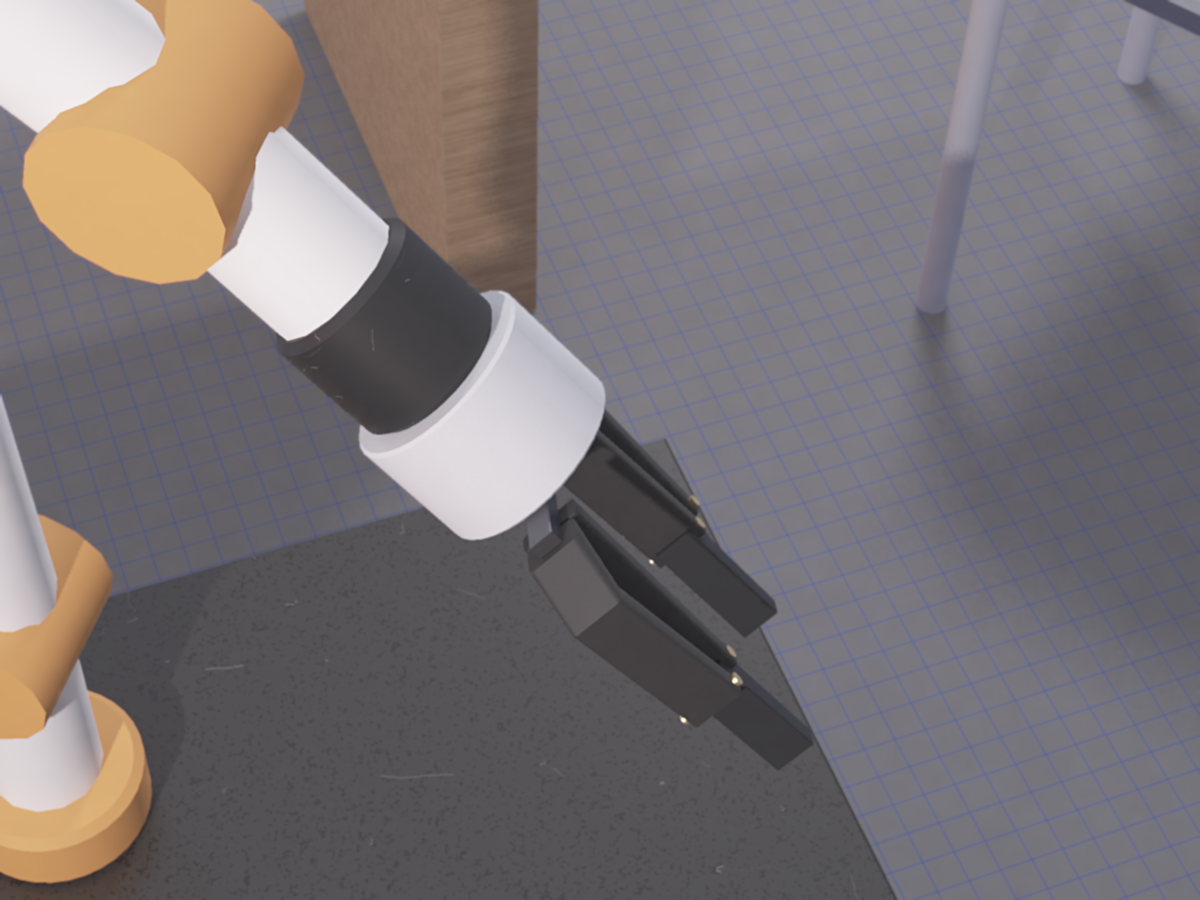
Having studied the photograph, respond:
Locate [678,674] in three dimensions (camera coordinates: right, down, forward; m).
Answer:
(0.025, 0.071, 0.770)

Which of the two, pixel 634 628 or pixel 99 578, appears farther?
pixel 99 578

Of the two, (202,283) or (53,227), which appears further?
(202,283)

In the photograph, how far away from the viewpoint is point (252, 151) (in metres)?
0.716

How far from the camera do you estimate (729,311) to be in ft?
7.274

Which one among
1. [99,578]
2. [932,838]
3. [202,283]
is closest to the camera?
[99,578]

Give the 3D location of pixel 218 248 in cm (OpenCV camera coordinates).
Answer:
(-11.1, -5.9, 71.1)

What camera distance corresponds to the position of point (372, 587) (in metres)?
1.153

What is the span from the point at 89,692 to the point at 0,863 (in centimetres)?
8.3

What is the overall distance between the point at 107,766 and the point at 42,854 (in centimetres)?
4.6

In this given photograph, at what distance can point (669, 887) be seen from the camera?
41.71 inches

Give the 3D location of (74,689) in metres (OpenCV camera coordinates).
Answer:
(-0.213, 0.097, 0.992)

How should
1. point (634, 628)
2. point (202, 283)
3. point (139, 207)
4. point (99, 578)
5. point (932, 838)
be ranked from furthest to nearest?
point (202, 283)
point (932, 838)
point (99, 578)
point (634, 628)
point (139, 207)

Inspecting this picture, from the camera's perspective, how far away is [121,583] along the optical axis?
6.611ft

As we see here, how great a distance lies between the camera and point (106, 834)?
3.409 ft

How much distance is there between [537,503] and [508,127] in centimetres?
128.4

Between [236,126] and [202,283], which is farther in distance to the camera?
[202,283]

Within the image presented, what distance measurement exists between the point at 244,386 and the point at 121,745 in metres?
1.113

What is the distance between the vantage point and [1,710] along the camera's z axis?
951mm

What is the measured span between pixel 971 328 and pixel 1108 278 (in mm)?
147

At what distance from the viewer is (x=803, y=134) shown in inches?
92.94

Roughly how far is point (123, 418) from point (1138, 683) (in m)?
0.888

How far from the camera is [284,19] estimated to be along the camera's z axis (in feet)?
8.017
